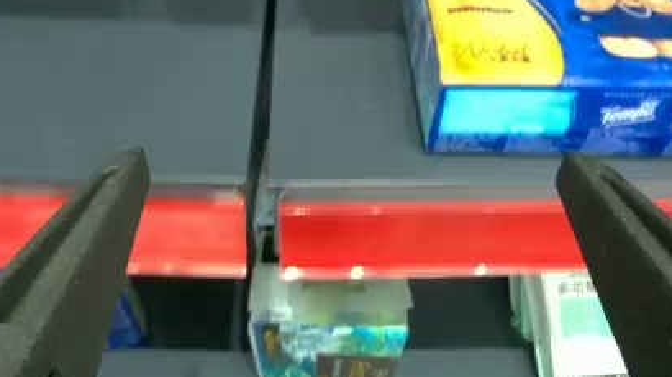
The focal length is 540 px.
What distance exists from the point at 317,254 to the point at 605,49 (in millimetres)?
162

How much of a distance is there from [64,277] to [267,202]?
17.1 cm

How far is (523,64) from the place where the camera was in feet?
0.791

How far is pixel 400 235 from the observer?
257mm

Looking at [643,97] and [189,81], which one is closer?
[643,97]

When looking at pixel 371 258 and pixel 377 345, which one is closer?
pixel 371 258

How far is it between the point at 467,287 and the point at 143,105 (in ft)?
1.658

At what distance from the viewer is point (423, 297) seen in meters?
0.668

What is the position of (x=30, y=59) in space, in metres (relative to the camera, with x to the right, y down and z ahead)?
(-0.176, -0.074, 0.303)

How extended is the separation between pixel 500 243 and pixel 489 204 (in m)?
0.022

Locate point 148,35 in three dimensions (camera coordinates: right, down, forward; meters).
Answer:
(-0.114, -0.093, 0.323)

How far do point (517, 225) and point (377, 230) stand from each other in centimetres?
6.6

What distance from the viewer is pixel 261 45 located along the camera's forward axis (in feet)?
1.060

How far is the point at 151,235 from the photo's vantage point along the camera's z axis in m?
0.251

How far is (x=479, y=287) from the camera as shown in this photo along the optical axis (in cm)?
68.2

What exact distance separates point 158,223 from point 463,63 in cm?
15.6

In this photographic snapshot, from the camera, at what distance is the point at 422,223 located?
256mm

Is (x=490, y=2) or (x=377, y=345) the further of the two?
(x=377, y=345)

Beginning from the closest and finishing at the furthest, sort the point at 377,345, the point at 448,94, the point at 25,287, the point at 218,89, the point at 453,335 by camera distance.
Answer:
the point at 25,287
the point at 448,94
the point at 218,89
the point at 377,345
the point at 453,335

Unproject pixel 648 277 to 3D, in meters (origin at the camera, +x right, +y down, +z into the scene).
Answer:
(0.053, 0.015, 0.094)

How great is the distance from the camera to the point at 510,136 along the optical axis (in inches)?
10.25

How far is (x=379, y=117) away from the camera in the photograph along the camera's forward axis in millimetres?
288

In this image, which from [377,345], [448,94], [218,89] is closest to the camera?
[448,94]
